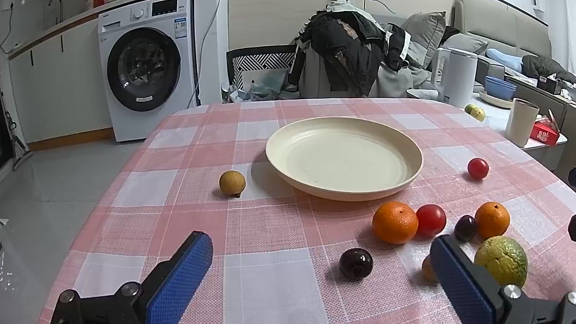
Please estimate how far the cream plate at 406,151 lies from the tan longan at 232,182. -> 9 inches
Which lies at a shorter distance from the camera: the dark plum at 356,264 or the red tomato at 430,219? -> The dark plum
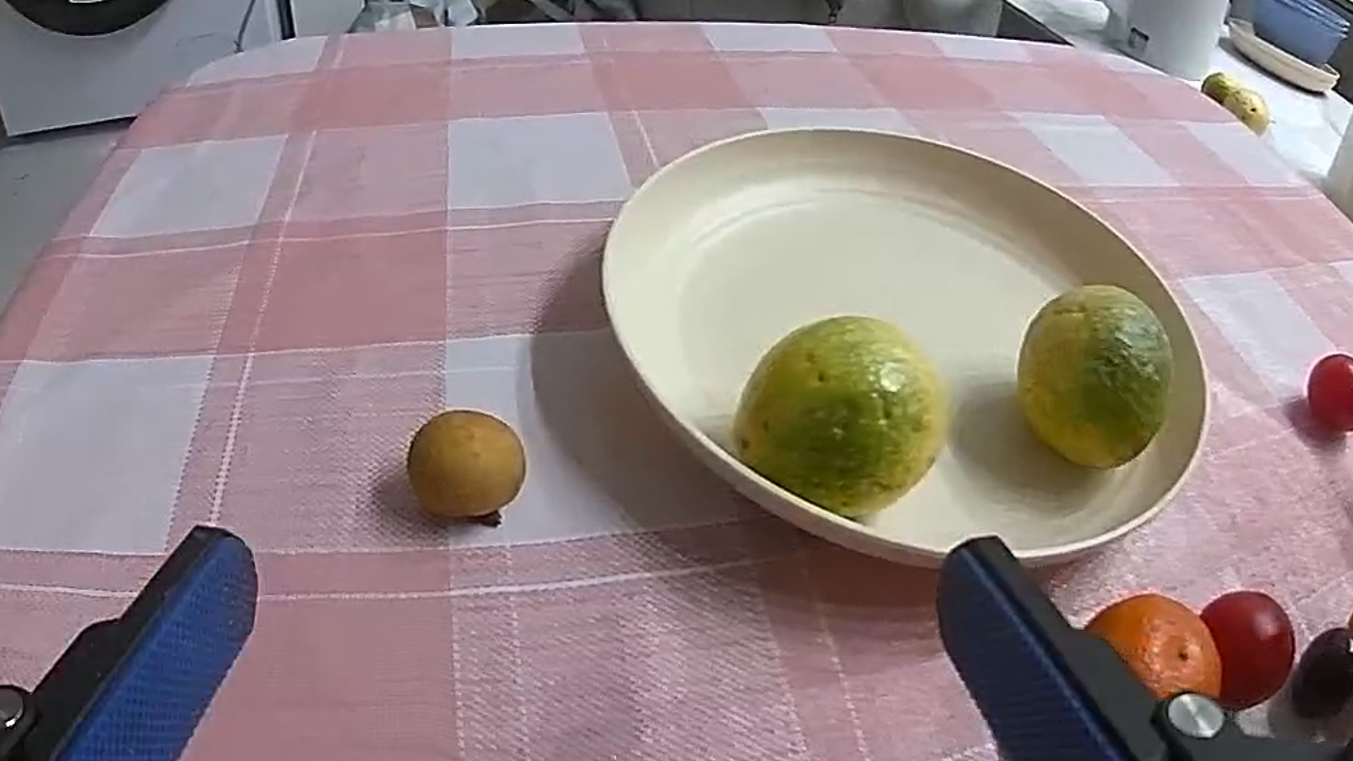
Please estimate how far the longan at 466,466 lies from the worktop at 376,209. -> 6 inches
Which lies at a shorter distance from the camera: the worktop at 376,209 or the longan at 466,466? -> The longan
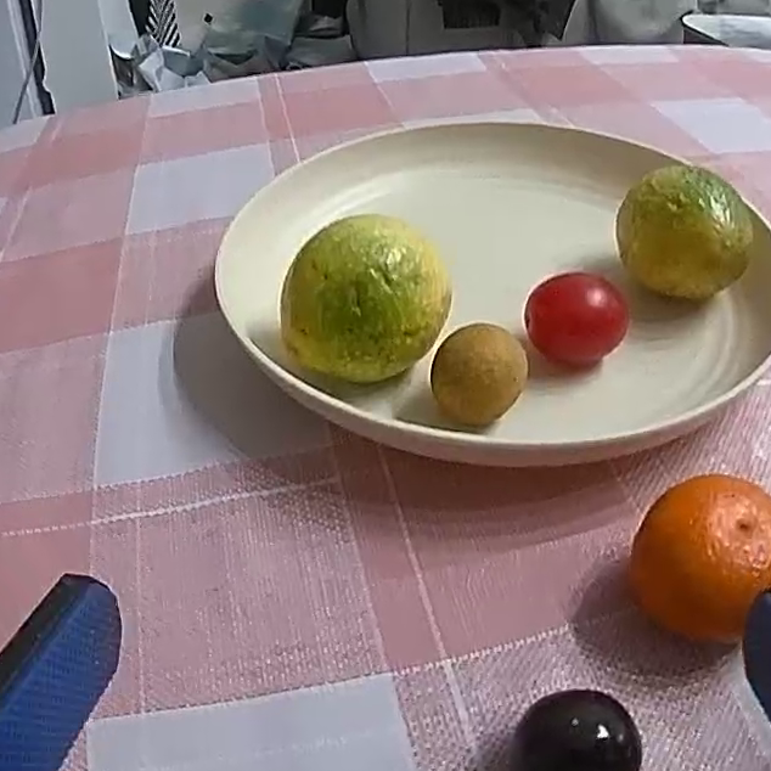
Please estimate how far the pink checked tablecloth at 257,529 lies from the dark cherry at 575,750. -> 4 inches
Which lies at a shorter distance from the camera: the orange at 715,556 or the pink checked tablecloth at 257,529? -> The orange
